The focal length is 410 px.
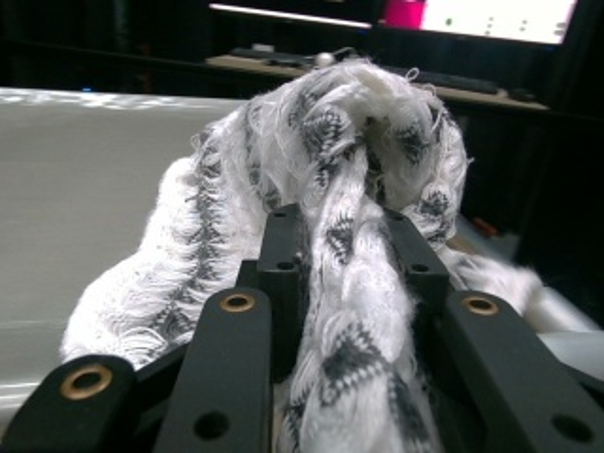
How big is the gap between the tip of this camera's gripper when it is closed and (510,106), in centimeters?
118.5

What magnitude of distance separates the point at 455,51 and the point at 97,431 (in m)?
1.69

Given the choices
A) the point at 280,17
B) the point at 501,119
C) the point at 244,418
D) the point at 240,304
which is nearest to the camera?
the point at 244,418

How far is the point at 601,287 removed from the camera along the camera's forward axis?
109.0cm

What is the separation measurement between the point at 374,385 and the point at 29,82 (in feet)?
5.29

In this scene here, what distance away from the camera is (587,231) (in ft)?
3.55

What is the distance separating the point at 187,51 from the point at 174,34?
0.335 ft

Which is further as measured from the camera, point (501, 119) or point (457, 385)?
point (501, 119)

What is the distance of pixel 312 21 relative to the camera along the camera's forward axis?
148.3 centimetres

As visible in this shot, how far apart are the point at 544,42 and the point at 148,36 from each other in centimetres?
155.6

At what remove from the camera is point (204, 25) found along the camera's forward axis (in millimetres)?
1463

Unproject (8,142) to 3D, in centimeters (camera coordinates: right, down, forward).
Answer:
(-19.7, -5.6, 27.2)

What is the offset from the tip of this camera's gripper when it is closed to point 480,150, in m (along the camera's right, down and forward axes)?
(0.780, -0.347, 1.698)

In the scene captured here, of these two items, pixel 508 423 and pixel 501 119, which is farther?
pixel 501 119

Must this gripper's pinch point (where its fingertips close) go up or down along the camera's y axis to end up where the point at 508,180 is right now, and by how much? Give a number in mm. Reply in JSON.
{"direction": "up", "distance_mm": 218}

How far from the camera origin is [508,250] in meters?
1.83

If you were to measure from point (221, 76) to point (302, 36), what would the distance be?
20.43 inches

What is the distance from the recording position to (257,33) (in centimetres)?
155.1

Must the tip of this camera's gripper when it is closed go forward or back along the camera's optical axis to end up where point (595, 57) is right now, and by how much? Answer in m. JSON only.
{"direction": "forward", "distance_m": 0.959}

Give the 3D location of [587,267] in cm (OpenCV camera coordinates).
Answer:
(77.1, 10.9, 110.0)

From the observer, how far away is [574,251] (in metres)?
1.12

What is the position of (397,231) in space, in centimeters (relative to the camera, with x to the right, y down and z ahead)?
(2.1, 0.1, 9.1)

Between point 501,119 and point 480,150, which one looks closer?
point 501,119

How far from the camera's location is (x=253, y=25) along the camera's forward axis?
60.47 inches

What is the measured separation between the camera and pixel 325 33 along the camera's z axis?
60.06 inches

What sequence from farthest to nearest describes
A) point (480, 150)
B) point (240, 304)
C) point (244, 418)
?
1. point (480, 150)
2. point (240, 304)
3. point (244, 418)

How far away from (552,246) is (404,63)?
83.7 cm
